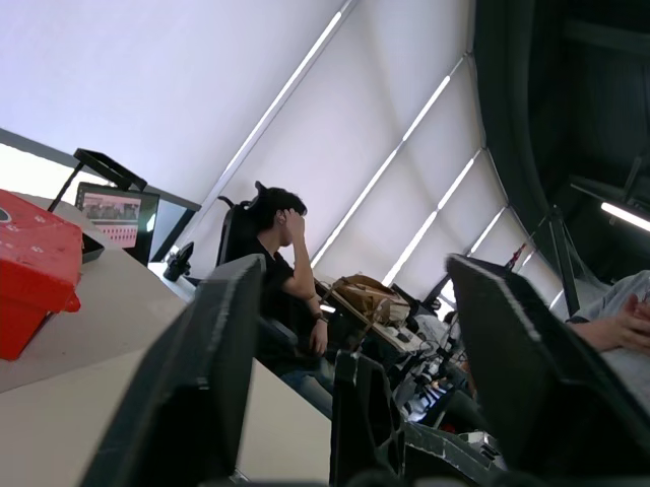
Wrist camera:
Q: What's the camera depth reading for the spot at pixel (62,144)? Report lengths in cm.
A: 94.1 cm.
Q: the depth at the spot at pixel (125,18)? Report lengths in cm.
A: 92.3 cm.
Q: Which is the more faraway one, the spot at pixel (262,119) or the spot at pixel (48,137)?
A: The spot at pixel (262,119).
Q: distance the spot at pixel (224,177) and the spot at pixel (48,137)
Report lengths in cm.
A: 73.1 cm.
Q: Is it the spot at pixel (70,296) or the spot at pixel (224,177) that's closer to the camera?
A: The spot at pixel (70,296).
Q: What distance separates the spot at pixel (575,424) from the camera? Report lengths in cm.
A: 6.0 cm.
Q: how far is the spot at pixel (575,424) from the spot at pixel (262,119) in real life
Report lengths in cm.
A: 162.6 cm.
